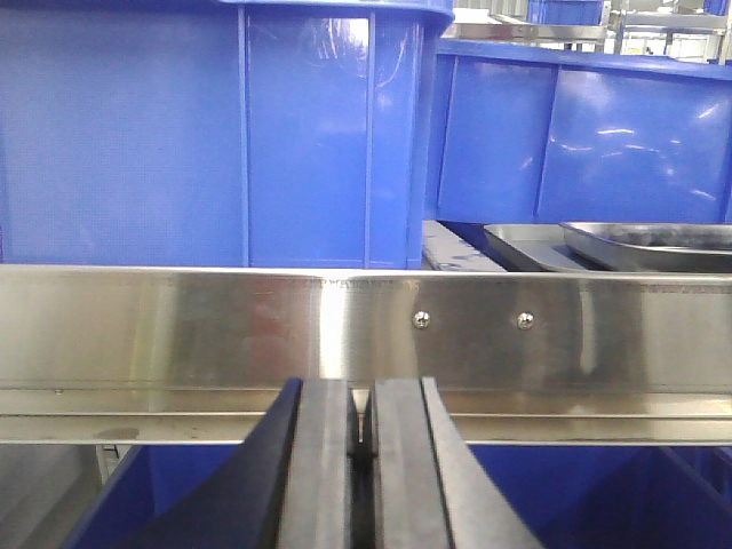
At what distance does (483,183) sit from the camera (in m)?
0.578

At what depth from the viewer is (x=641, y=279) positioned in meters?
0.307

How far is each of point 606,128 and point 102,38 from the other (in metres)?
0.467

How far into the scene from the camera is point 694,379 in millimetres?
320

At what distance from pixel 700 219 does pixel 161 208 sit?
54.7 centimetres

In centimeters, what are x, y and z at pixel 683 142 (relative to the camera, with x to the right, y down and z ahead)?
(33.0, -10.7, 56.9)

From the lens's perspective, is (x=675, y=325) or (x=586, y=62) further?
(x=586, y=62)

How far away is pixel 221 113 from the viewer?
0.311m

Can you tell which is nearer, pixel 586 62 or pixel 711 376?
pixel 711 376

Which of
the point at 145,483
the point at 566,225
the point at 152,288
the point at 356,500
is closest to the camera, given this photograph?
the point at 356,500

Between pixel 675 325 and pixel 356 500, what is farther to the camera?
pixel 675 325

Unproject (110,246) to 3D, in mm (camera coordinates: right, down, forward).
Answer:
(-142, -2, 334)

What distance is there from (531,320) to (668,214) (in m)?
0.373

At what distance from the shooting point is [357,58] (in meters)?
0.312

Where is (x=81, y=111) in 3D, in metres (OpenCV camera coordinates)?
(-0.148, -0.076, 0.312)

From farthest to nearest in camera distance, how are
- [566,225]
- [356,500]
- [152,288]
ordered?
[566,225] > [152,288] > [356,500]

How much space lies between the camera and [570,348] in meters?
0.312

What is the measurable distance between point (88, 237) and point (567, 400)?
28.8 centimetres

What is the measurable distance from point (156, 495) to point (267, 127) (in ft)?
2.379

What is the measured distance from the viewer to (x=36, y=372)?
0.305m

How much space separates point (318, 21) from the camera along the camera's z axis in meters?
0.300

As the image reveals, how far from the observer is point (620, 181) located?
22.88 inches
